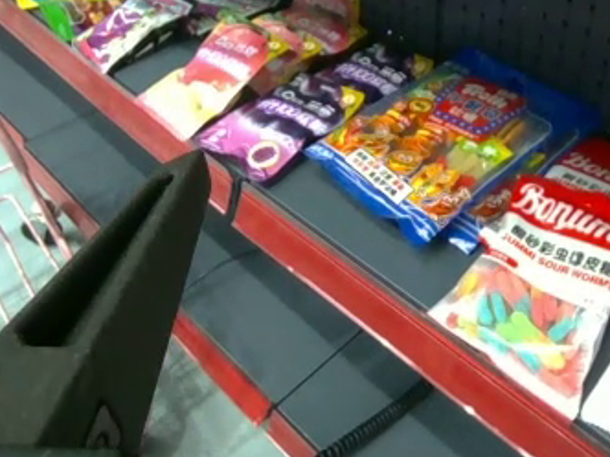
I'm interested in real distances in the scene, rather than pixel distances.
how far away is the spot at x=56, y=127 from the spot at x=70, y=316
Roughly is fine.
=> 1383 millimetres
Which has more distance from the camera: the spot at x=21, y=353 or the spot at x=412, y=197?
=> the spot at x=412, y=197
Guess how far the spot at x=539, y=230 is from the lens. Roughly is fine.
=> 456 millimetres
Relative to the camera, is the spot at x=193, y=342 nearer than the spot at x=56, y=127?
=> yes
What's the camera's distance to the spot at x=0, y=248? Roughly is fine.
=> 1280 millimetres
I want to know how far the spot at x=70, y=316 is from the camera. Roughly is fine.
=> 94 millimetres
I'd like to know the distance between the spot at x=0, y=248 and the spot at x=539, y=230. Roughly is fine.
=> 1124 millimetres
